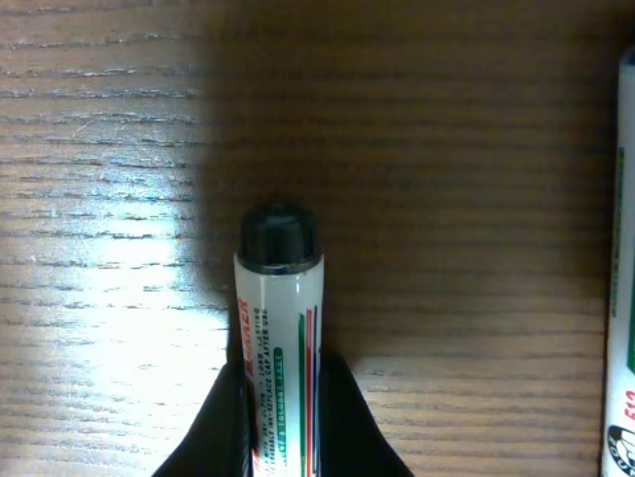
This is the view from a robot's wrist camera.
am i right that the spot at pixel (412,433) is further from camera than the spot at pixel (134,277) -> Yes.
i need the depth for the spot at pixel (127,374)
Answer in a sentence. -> The camera sees the spot at pixel (127,374) at a depth of 9.8 cm.
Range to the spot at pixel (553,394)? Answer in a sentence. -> From where the picture was taken, the spot at pixel (553,394) is about 10.5 cm away.
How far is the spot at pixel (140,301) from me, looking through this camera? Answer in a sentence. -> The camera is separated from the spot at pixel (140,301) by 9.0 cm.
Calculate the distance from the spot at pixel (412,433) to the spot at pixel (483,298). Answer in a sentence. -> Measured point to point, the spot at pixel (412,433) and the spot at pixel (483,298) are 4.0 cm apart.
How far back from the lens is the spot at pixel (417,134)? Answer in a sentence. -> The camera sees the spot at pixel (417,134) at a depth of 7.9 cm.
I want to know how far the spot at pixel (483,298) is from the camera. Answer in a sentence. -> The estimated depth of the spot at pixel (483,298) from the camera is 9.4 cm.
